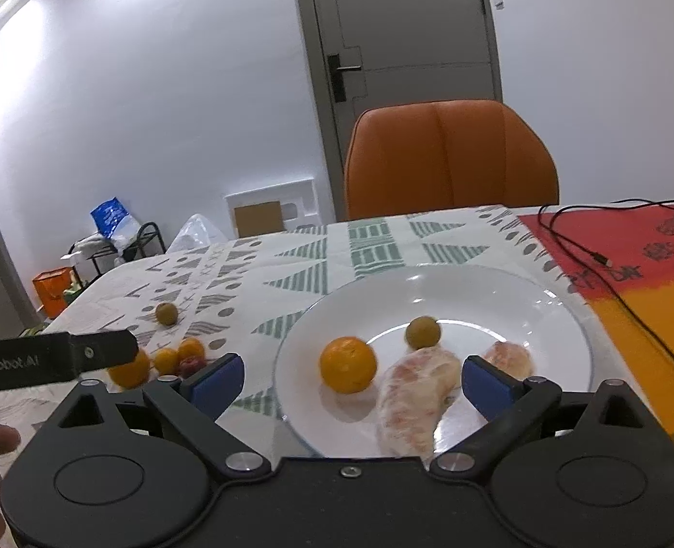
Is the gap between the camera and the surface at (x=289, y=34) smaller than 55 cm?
Nope.
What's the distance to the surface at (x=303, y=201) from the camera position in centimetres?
171.5 cm.
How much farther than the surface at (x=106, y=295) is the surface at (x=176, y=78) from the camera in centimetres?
99.3 cm.
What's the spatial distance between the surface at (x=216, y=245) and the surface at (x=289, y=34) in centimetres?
132.0 cm.
